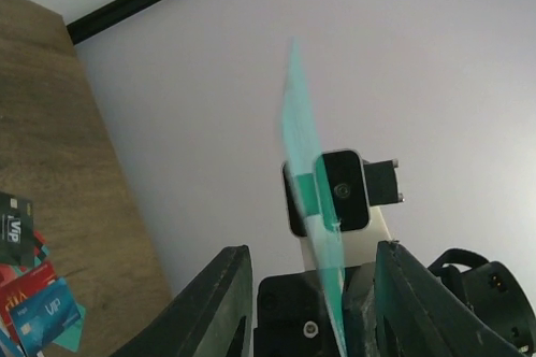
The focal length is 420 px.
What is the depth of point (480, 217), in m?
0.721
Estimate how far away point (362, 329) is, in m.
0.120
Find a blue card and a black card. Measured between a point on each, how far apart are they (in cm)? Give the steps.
Blue card: at (45, 314), depth ≈ 45.8 cm
Black card: at (12, 210), depth ≈ 48.0 cm
Gap in the image plane ≈ 12.2 cm
Depth gap = 48.0 − 45.8 = 2.2 cm
Total distance = √(gap in the image plane² + depth gap²) = √(12.2² + 2.2²) = 12.4 cm
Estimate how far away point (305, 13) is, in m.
0.798
